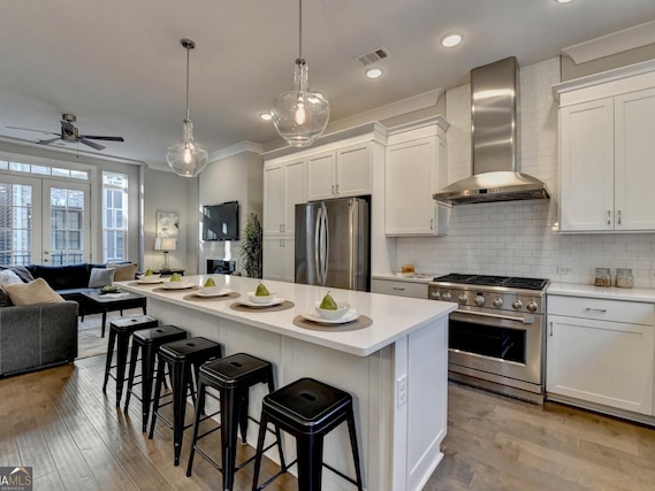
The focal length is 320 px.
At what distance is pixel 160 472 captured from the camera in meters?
1.77

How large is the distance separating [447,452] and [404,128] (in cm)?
308

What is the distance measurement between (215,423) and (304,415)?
4.39 ft

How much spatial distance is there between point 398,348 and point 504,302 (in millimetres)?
1712

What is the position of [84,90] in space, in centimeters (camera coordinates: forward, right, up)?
(372, -281, 179)

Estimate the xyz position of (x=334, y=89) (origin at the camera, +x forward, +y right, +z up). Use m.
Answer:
(3.66, 0.08, 1.78)

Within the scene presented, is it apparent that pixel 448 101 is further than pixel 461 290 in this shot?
Yes

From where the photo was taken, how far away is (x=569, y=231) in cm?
270

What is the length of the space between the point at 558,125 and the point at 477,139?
68cm

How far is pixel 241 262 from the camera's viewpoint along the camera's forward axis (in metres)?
5.78

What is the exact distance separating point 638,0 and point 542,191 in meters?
1.42

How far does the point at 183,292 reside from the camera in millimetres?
2326

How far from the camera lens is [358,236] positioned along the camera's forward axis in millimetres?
3593

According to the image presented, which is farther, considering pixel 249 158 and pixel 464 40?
pixel 249 158

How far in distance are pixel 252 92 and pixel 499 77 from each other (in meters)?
2.63

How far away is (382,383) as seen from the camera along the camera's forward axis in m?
1.41

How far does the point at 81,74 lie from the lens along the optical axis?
11.0ft

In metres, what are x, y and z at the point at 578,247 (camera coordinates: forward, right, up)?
(2.92, 2.28, -0.02)

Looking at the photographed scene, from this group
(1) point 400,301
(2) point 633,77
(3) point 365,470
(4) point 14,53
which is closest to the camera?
(3) point 365,470

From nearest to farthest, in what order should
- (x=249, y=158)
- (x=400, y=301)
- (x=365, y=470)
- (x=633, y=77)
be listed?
1. (x=365, y=470)
2. (x=400, y=301)
3. (x=633, y=77)
4. (x=249, y=158)

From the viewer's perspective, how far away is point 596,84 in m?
2.57

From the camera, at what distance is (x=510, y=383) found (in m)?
2.68

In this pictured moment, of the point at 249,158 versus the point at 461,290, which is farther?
the point at 249,158
